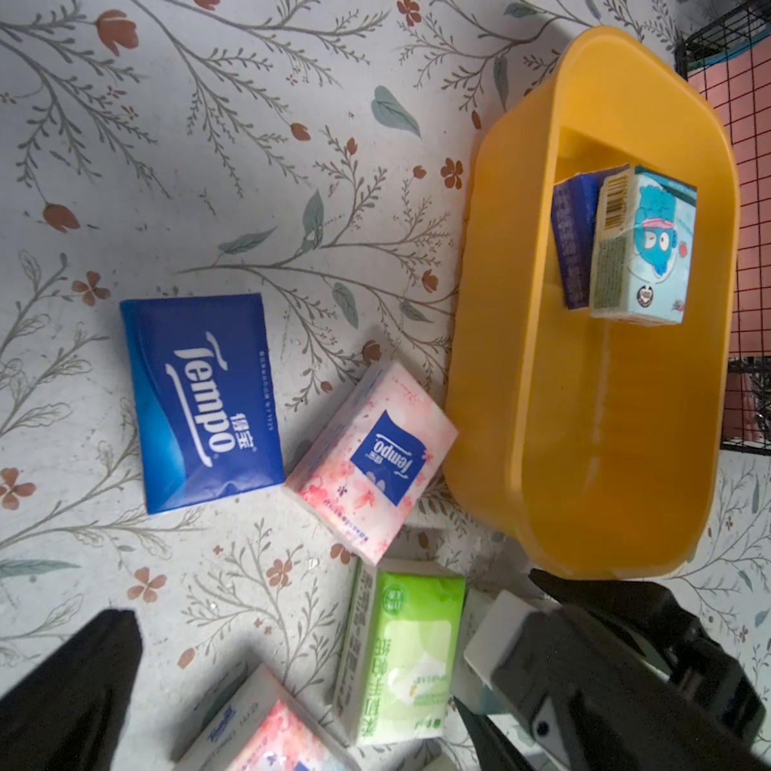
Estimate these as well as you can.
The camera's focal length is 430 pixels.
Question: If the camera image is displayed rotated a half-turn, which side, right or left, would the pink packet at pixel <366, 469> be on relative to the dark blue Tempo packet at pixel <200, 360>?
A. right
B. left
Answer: B. left

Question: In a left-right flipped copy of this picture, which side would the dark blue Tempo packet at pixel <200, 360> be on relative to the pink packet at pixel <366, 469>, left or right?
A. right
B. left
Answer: A. right

